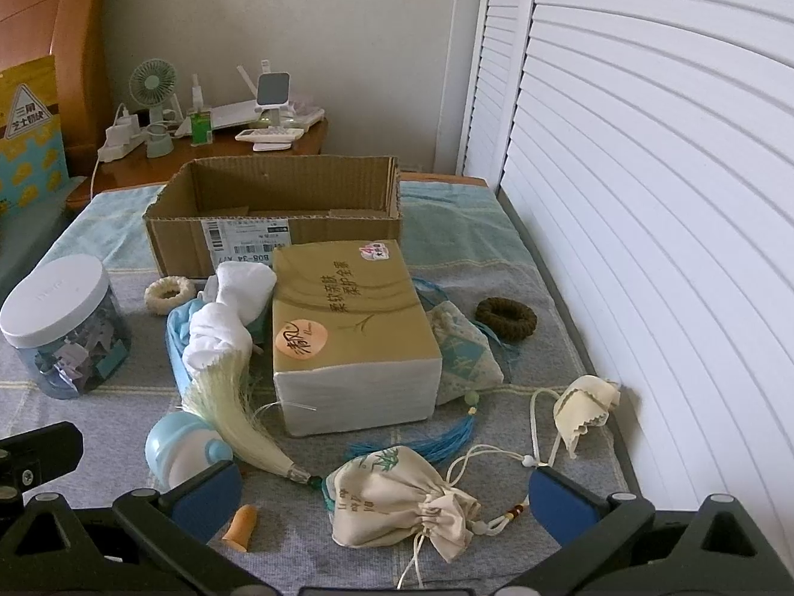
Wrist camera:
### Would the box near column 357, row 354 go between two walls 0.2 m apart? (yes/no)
yes

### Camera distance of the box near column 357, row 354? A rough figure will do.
0.25 m

